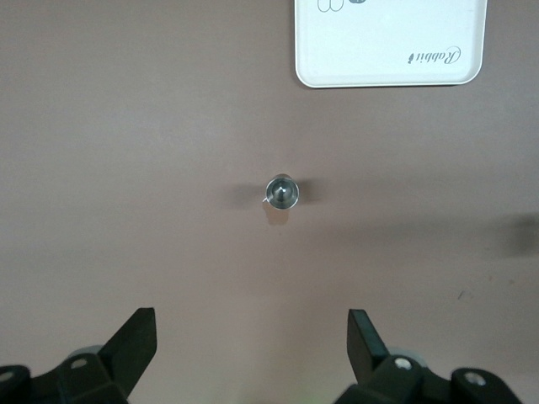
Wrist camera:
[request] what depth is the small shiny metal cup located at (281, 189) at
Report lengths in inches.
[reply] Approximately 19.8 inches
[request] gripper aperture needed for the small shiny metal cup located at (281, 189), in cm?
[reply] Approximately 5.3 centimetres
